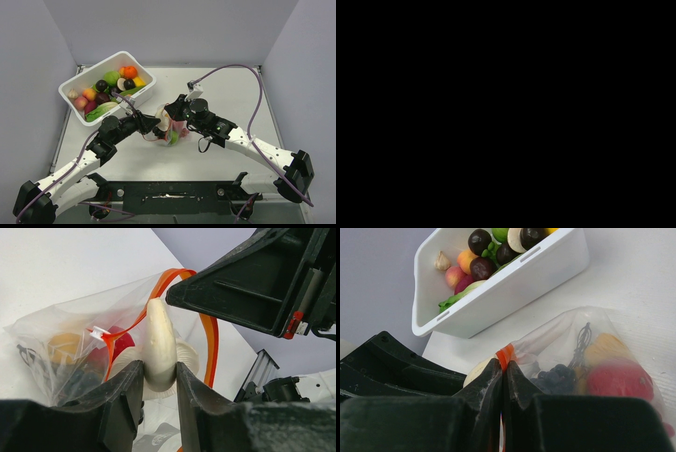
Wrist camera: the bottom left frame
- my fingertips and the cream mushroom at (159, 330), less than 0.6 in apart? Reply YES or NO.
= NO
